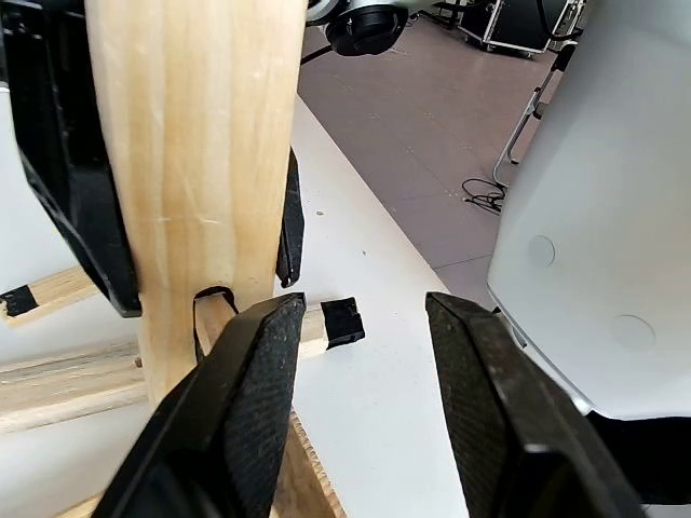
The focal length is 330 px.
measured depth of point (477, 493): 2.5 in
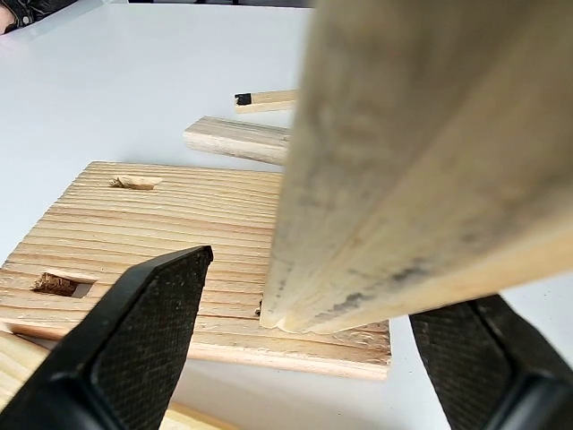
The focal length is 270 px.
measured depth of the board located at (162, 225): 7.1 in
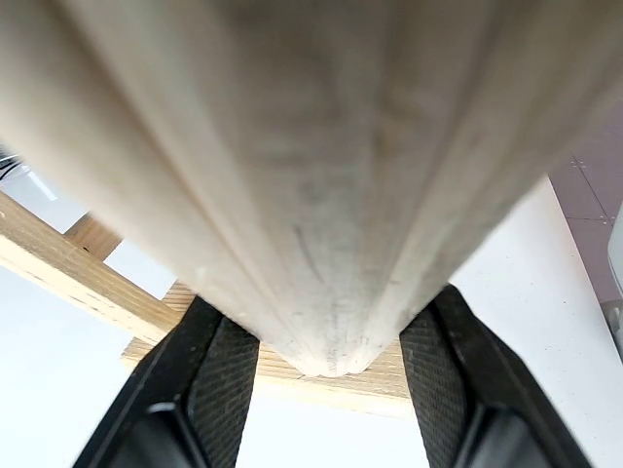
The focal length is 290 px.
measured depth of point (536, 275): 11.2 in
